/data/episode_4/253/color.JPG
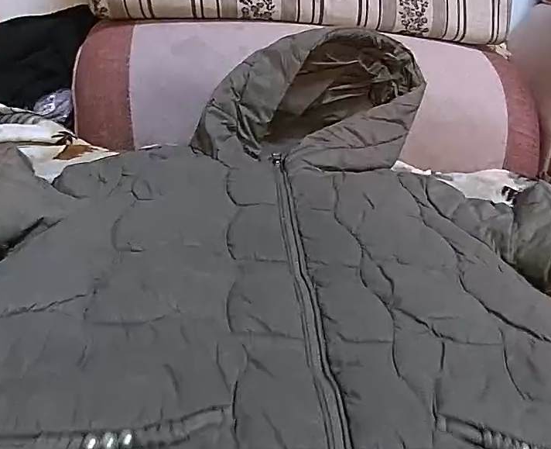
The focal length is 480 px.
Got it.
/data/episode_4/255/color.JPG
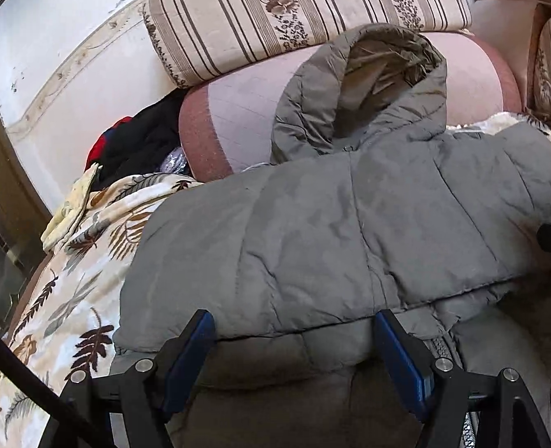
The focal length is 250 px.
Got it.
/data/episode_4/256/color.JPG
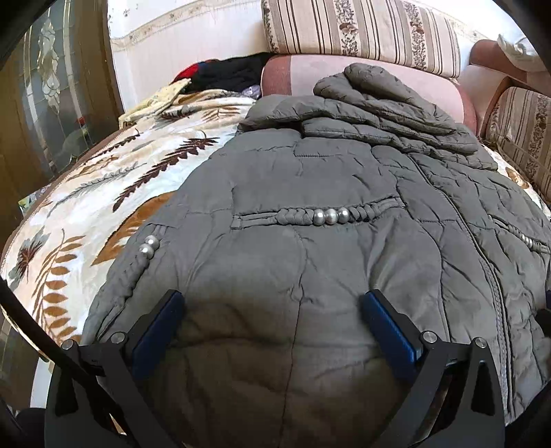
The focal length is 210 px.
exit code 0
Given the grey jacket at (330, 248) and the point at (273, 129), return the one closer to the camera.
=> The grey jacket at (330, 248) is the nearer one.
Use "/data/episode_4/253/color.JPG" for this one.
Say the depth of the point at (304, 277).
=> Roughly 383 mm.
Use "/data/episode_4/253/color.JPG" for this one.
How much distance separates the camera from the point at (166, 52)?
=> About 693 mm.
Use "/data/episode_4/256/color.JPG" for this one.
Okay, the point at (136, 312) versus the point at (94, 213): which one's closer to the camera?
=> the point at (136, 312)
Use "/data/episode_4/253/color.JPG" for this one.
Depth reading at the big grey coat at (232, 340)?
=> Maybe 296 mm.
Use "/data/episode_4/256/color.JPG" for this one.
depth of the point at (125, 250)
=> Depth: 127 mm.
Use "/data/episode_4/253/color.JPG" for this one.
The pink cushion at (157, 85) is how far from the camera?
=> The depth is 688 mm.
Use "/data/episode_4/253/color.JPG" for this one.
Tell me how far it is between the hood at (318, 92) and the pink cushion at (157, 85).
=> I get 242 mm.
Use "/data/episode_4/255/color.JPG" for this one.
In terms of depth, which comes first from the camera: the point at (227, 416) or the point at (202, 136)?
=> Looks like the point at (227, 416).
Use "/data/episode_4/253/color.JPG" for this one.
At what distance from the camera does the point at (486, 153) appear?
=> Its depth is about 759 mm.
